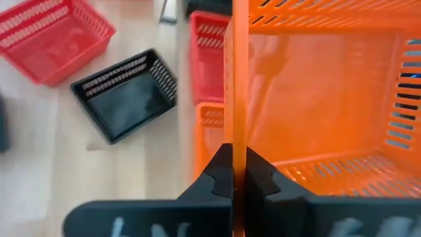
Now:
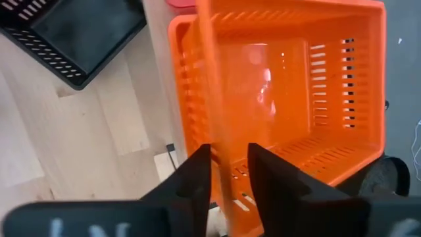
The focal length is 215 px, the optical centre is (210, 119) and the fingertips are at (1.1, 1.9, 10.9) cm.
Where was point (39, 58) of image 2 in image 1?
[92, 120]
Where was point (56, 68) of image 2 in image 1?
[100, 127]
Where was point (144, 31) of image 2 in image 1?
[167, 113]
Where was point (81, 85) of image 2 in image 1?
[113, 142]
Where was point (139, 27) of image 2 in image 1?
[161, 112]
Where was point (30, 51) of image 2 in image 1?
[88, 114]
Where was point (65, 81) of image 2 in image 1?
[102, 137]
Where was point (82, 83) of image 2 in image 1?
[115, 140]
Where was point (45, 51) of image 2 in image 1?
[94, 117]
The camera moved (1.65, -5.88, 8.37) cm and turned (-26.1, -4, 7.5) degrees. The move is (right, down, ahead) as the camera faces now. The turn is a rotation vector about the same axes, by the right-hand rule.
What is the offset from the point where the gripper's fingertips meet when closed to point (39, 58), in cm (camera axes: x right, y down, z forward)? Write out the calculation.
Same point in image 1: (92, 120)
Lens distortion: small
Without the rotation = (92, 120) rotated by (26.1, 4, -7.5) degrees = (96, 34)
Parallax in x = 96 − 39 = 57 px
Pixels from centre = 96 − 210 = -114 px
Depth = (focal length × move right − pixels from centre × move ahead) / parallax = (215 × 1.65 − (-114) × 8.37) / 57 = (354.75 − (-954.18)) / 57 = 1308.93 / 57 = 23.0 cm
Right of the camera ≈ -18.5 cm
Down from the camera ≈ -6.5 cm
Offset = (right, down, depth) − fingertips = (-18.5, -6.5, 23.0) − (1.1, 1.9, 10.9) = (-19.6, -8.4, 12.1) cm
If I closed now, would that point be between the fingertips? no
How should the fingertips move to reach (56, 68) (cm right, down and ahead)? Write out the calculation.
Same point in image 1: (100, 127)
Lens distortion: small
Without the rotation = (100, 127) rotated by (26.1, 4, -7.5) degrees = (106, 40)
Parallax in x = 106 − 56 = 50 px
Pixels from centre = 106 − 210 = -104 px
Depth = (focal length × move right − pixels from centre × move ahead) / parallax = (215 × 1.65 − (-104) × 8.37) / 50 = (354.75 − (-870.48)) / 50 = 1225.23 / 50 = 24.5 cm
Right of the camera ≈ -17.8 cm
Down from the camera ≈ -5.8 cm
Offset = (right, down, depth) − fingertips = (-17.8, -5.8, 24.5) − (1.1, 1.9, 10.9) = (-18.9, -7.7, 13.6) cm
If I closed now, would that point be between the fingertips? no
